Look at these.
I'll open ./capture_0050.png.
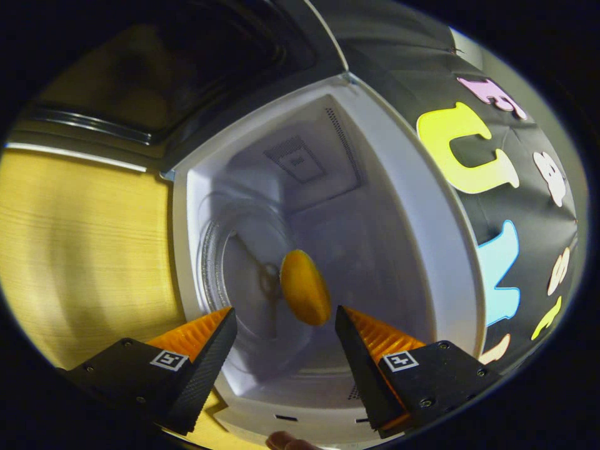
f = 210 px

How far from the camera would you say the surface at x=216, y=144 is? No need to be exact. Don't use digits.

one hundred sixty-eight millimetres

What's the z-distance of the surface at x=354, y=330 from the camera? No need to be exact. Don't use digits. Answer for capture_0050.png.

one hundred five millimetres

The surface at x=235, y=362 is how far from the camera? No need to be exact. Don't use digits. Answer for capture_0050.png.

one hundred thirty-seven millimetres

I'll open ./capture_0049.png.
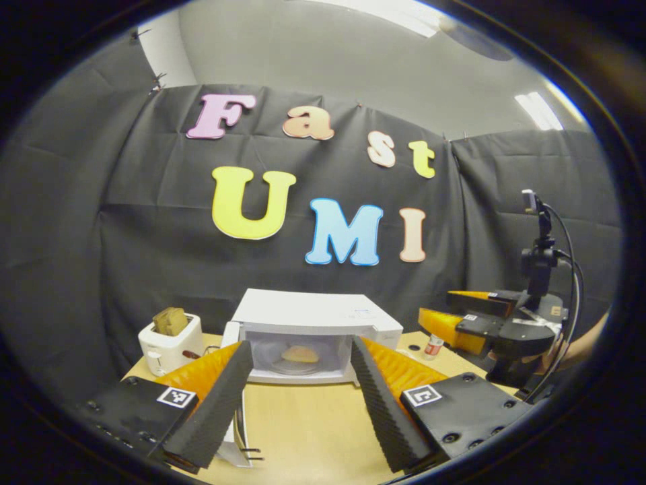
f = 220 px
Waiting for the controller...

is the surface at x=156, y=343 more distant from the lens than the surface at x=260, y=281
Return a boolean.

false

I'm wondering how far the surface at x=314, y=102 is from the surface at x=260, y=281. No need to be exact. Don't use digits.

one thousand twenty-eight millimetres

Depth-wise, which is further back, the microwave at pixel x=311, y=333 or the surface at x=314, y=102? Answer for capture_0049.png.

the surface at x=314, y=102

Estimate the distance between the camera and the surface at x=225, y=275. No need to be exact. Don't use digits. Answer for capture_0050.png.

one hundred seventy-eight millimetres

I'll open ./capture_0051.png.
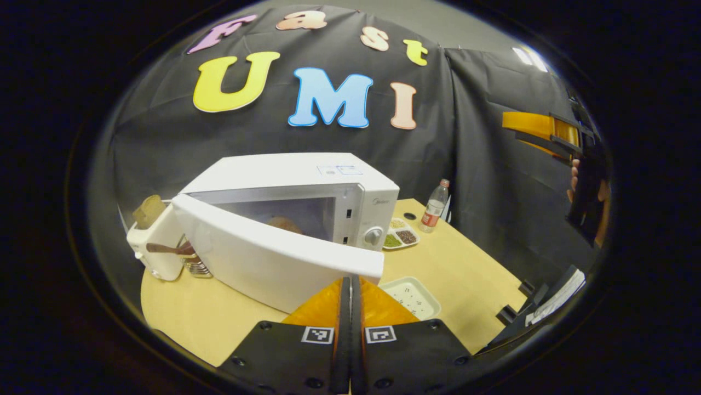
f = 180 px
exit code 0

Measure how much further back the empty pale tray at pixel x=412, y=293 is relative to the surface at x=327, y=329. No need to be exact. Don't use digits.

three hundred ten millimetres

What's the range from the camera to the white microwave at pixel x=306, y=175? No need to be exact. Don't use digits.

three hundred thirty-two millimetres

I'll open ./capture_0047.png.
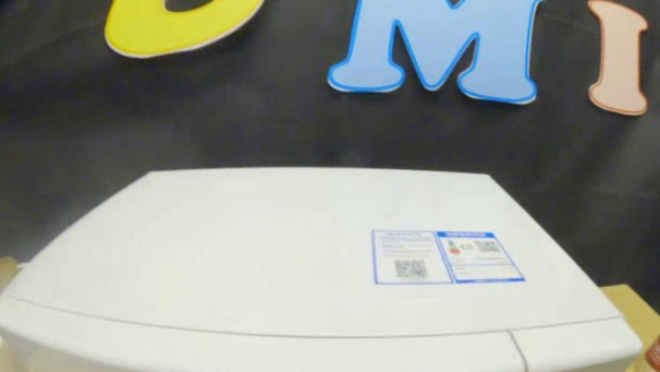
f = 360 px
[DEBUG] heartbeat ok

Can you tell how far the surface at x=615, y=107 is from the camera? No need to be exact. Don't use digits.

five hundred four millimetres

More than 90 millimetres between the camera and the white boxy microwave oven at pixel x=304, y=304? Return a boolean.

true

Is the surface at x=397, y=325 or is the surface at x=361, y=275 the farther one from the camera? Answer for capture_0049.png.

the surface at x=361, y=275

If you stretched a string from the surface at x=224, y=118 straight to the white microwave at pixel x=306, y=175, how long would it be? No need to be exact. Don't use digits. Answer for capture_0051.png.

four hundred eighty-six millimetres

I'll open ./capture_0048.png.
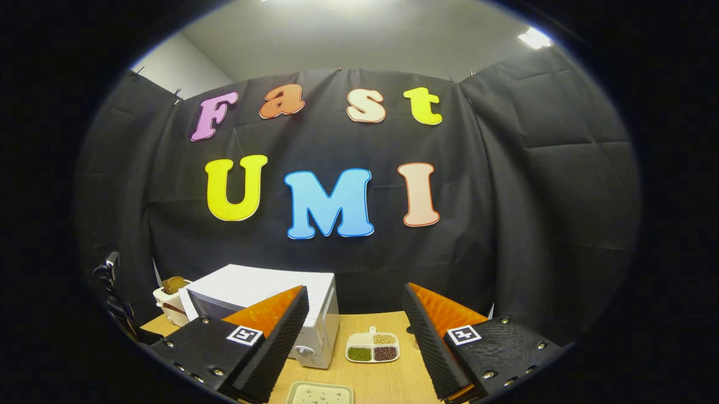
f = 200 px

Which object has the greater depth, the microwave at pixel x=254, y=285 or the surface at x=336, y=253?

the surface at x=336, y=253

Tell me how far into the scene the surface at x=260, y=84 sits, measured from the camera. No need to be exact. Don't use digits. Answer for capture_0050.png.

one hundred twenty-three millimetres

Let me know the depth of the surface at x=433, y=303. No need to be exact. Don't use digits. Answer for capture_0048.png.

one hundred eight millimetres

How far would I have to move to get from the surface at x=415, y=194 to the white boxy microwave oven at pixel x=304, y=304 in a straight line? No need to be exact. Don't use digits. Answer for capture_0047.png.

one hundred seventy-six millimetres

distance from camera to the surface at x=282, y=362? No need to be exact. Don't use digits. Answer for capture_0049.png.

five hundred seventy-four millimetres

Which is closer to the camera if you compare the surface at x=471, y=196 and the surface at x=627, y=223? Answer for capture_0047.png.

the surface at x=471, y=196

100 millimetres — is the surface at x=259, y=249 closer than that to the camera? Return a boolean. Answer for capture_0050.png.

false

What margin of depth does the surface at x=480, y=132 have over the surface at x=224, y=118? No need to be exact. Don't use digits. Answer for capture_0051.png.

two hundred seventy-six millimetres

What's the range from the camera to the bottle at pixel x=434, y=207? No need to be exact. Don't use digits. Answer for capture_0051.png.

five hundred seventy-six millimetres

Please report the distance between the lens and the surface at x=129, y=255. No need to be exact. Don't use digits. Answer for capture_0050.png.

one hundred twenty-nine millimetres

